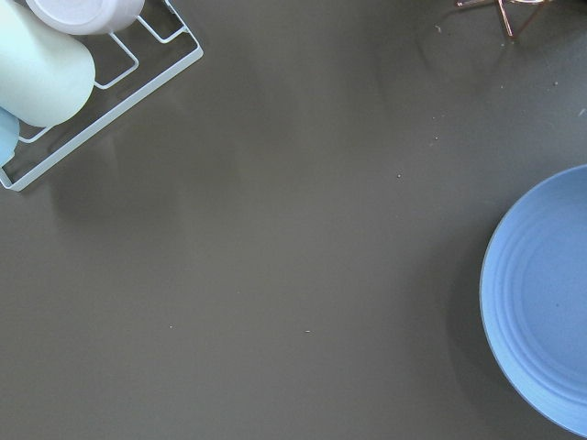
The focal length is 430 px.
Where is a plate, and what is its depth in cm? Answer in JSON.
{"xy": [542, 303], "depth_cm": 36.6}
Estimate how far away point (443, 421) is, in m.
0.363
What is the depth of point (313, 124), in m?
0.398
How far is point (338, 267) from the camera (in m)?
0.383
